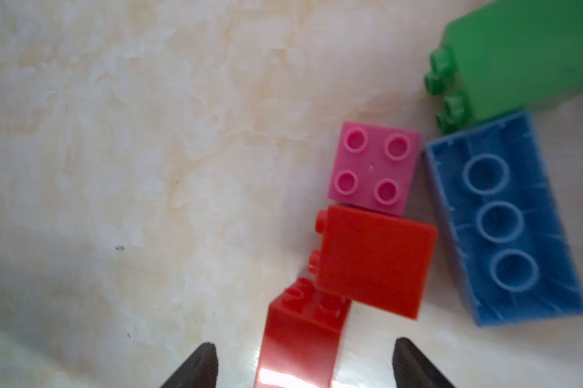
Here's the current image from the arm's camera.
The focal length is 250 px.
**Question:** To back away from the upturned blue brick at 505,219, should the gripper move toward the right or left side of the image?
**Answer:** left

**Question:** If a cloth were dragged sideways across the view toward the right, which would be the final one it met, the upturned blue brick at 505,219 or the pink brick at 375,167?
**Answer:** the upturned blue brick

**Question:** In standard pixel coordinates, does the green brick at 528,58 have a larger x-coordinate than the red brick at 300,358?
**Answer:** yes

